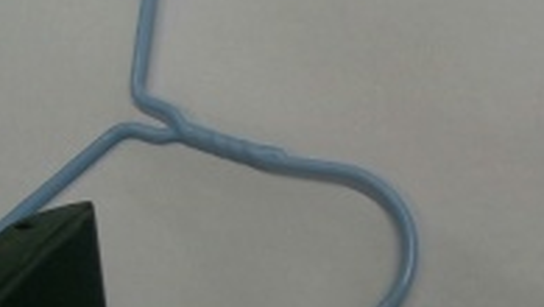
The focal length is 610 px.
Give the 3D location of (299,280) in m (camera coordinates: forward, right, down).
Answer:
(0.168, 0.008, 0.036)

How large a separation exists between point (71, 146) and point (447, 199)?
0.118 metres

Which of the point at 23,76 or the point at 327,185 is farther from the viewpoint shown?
the point at 23,76

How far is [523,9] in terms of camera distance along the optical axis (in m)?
0.190

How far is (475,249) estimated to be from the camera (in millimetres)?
162

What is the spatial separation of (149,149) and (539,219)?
0.118 metres

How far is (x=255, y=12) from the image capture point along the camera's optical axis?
0.207 meters

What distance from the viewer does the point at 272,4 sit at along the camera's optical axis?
0.208 m

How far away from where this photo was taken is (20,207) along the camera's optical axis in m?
0.192

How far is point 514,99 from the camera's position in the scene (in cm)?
17.8

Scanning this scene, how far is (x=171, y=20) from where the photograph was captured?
21.2 centimetres

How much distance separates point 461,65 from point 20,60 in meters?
0.147

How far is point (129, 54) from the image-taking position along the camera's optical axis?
0.688 ft

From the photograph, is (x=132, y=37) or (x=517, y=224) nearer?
(x=517, y=224)

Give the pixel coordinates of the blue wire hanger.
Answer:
(347, 174)

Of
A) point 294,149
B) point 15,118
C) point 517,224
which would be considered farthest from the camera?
point 15,118

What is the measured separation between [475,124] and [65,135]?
0.422ft

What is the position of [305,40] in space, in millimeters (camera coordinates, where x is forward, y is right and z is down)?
(199, 11, -36)
